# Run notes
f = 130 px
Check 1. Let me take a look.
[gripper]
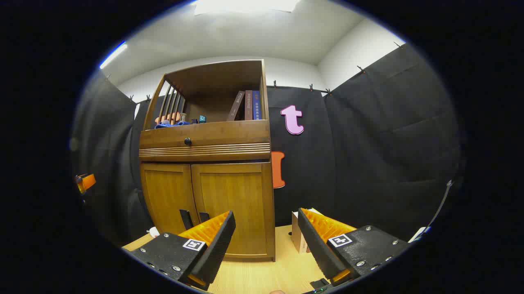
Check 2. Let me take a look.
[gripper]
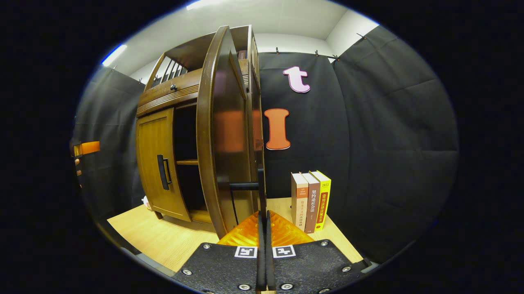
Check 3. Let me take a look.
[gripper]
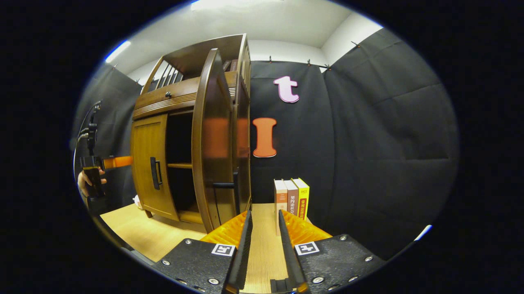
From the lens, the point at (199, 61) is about 27 in away.
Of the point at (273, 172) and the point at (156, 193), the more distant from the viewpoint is the point at (273, 172).
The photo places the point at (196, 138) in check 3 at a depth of 5 in.
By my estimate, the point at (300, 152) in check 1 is 42 in from the camera.
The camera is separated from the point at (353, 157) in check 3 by 31 in.
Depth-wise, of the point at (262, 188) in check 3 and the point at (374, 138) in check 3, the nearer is the point at (374, 138) in check 3.
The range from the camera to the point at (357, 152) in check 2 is 32 in.
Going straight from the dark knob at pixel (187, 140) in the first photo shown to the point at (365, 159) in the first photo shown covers 44 in.
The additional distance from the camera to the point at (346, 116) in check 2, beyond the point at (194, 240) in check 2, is 20 in.
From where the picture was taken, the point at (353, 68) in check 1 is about 45 in away.
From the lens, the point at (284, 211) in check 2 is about 28 in away.
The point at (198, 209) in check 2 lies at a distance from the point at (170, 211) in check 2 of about 6 in.
